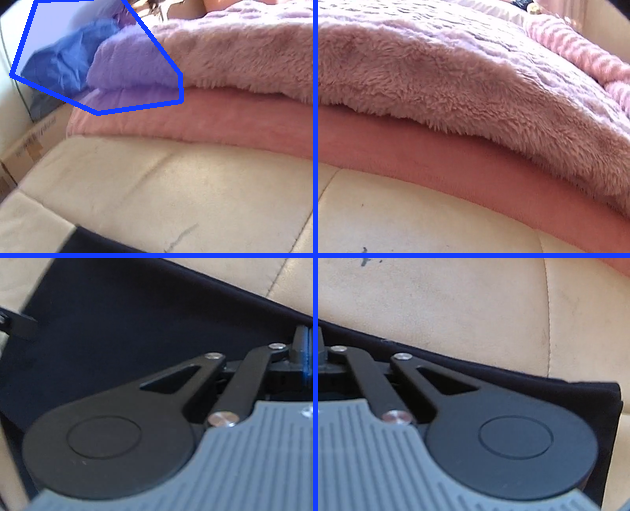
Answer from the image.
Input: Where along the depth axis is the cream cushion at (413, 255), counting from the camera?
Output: roughly 7.3 in
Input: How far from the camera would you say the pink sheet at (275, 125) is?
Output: roughly 10.5 in
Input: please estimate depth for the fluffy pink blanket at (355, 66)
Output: roughly 8.8 in
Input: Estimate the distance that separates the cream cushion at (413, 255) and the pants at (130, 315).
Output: roughly 7.6 in
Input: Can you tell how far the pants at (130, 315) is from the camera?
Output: roughly 6.6 in
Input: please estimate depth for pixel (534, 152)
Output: roughly 7.8 in
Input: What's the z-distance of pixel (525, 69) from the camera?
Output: roughly 7.2 in
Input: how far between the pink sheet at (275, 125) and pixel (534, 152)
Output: roughly 9.8 in
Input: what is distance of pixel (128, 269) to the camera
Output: roughly 7.5 in
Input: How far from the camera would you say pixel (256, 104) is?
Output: roughly 11.0 in
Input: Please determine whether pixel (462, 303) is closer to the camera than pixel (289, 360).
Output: no
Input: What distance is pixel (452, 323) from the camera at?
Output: roughly 6.2 in
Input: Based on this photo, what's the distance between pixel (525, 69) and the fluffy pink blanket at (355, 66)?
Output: roughly 6.8 in
